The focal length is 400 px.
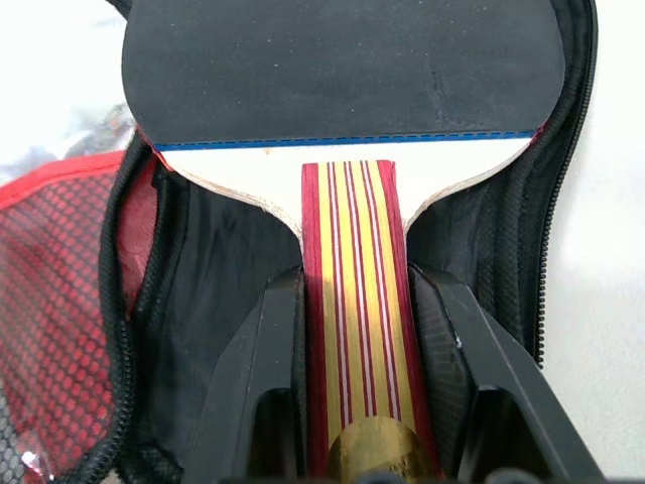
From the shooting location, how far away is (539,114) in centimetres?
11.7

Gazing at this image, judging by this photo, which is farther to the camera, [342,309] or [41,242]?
[41,242]

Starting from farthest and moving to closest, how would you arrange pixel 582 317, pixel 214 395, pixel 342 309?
pixel 582 317
pixel 342 309
pixel 214 395

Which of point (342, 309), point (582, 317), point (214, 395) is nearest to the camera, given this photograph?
point (214, 395)

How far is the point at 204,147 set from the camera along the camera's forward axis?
11.3cm

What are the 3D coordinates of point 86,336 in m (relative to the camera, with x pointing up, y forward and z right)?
(-0.031, 0.128, -0.075)

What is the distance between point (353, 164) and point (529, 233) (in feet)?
0.197

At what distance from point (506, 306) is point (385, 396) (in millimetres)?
54

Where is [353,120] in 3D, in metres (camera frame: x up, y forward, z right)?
(0.035, 0.115, 0.010)

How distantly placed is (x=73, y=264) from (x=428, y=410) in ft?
0.418

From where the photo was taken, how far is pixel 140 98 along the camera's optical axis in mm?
119

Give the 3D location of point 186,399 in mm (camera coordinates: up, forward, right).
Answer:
(-47, 117, -38)

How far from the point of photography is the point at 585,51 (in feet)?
0.477

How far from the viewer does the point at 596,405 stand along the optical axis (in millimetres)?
104

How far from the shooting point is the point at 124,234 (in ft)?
0.466

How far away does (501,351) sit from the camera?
6.4 cm

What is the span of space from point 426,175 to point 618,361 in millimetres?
73

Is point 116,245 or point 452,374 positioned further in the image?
point 116,245

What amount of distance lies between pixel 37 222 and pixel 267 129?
0.102 metres

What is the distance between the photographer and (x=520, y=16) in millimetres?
132

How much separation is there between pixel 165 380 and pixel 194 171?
64 millimetres

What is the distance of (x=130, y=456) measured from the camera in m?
0.112

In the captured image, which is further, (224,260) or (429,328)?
(224,260)
